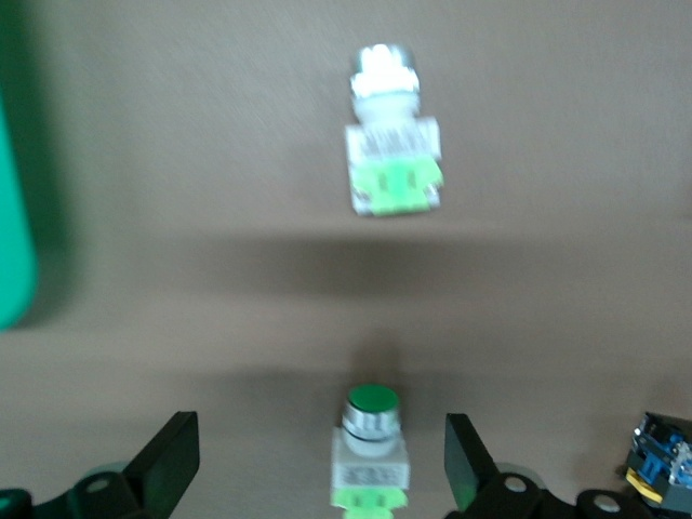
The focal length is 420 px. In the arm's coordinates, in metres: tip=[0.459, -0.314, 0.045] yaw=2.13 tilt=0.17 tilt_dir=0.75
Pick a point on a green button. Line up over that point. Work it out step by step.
Green button: at (371, 397)
Where the gripper would land: (325, 356)
Error right in the image ≈ 0.022 m
Error up in the image ≈ -0.017 m
Image right, in the arm's axes = (cos(yaw), sin(yaw)) = (cos(2.13), sin(2.13)) = (-0.531, 0.848)
Image up, in the arm's axes = (-sin(yaw), cos(yaw)) = (-0.848, -0.531)
Move = error right × image right + error up × image up = 0.022 × (-0.531, 0.848) + (-0.017) × (-0.848, -0.531) = (0.003, 0.028) m
Goal = tip + move = (0.459, -0.314) + (0.003, 0.028) = (0.462, -0.286) m
Distance to move = √(0.003² + 0.028²) = 0.028 m
Lined up before moving (within 0.02 m)? 0.028 ≥ 0.02, so no
